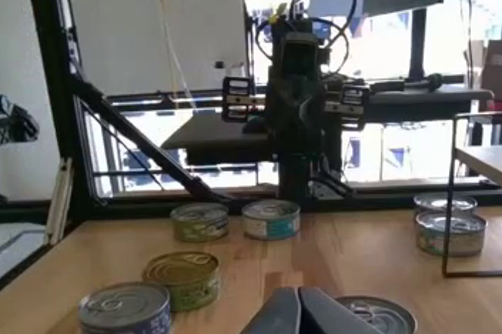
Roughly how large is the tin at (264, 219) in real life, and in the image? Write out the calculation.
Actual size ~ 8.1 cm
Endpoints: (243, 219), (300, 219)
Apparent size = 300 - 243 = 57 px
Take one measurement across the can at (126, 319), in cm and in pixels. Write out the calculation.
Actual size ~ 8.0 cm
Endpoints: (79, 319), (170, 319)
Apparent size = 170 - 79 = 91 px
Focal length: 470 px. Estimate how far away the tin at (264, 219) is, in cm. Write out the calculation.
Distance = focal length * actual size / apparent size = 470 * 8.1 / 57 = 66.8 cm
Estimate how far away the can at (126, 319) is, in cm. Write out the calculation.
Distance = focal length * actual size / apparent size = 470 * 8.0 / 91 = 41.3 cm
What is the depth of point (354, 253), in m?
0.594
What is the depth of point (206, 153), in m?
1.144
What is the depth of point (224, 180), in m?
0.846
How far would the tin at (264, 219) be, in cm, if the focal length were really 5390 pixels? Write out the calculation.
Distance = focal length * actual size / apparent size = 5390 * 8.1 / 57 = 765.9 cm
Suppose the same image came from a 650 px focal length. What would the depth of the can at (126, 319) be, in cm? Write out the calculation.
Distance = focal length * actual size / apparent size = 650 * 8.0 / 91 = 57.1 cm
